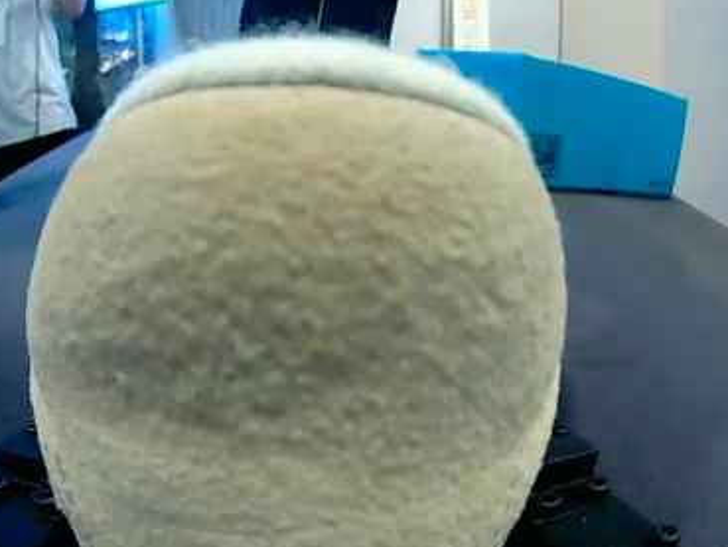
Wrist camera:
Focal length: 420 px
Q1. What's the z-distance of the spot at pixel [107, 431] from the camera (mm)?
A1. It's 44 millimeters away.

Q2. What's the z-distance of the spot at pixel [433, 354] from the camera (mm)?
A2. It's 47 millimeters away.

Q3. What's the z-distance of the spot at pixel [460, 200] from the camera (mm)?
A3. It's 47 millimeters away.

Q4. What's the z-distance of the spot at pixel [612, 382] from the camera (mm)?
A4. It's 170 millimeters away.

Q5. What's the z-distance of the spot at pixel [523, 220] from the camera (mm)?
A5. It's 51 millimeters away.

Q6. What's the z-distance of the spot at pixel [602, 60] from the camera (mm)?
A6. It's 2025 millimeters away.

